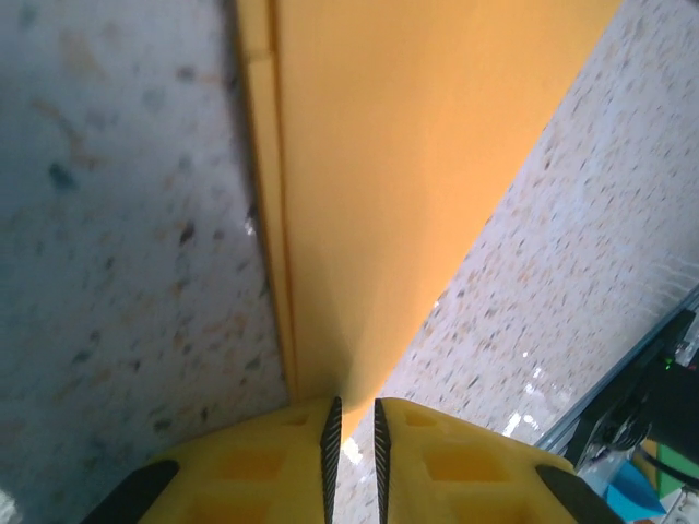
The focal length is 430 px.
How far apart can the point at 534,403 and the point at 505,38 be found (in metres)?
0.172

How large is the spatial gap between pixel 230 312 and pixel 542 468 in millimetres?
51

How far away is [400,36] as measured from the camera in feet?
0.211

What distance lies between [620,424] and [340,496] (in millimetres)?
288

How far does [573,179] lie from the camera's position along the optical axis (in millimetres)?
125

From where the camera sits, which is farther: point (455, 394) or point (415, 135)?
point (455, 394)

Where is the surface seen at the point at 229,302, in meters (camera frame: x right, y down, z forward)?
(-0.018, 0.006, 0.065)

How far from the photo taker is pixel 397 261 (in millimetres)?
86

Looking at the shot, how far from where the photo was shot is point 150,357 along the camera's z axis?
60 millimetres

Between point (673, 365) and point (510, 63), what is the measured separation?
356 mm

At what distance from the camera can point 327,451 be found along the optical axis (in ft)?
0.238

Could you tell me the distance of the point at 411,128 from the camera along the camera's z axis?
0.243ft

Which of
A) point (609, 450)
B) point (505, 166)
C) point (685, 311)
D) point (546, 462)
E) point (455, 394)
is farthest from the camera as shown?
point (685, 311)

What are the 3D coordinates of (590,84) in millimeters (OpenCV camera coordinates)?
(62, -45, 108)

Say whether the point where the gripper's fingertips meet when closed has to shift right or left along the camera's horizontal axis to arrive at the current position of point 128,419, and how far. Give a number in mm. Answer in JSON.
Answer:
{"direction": "left", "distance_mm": 34}

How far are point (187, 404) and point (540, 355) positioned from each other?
14.9 centimetres

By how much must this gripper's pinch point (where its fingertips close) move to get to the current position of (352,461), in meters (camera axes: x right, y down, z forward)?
(-0.001, 0.018, 0.018)

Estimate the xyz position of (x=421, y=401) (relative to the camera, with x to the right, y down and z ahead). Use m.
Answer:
(0.020, 0.040, 0.121)

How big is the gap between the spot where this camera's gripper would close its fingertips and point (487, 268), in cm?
5.2

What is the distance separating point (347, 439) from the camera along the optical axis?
10.4cm

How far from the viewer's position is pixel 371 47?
0.062m

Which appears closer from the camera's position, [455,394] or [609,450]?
[455,394]

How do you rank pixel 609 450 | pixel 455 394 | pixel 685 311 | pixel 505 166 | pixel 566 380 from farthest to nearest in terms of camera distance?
1. pixel 685 311
2. pixel 609 450
3. pixel 566 380
4. pixel 455 394
5. pixel 505 166

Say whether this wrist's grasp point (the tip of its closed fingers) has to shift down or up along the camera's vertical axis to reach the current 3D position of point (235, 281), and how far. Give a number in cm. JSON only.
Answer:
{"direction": "up", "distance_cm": 3.1}

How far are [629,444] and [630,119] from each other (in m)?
0.292

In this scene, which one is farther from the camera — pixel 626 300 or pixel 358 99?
pixel 626 300

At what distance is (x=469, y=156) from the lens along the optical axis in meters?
0.088
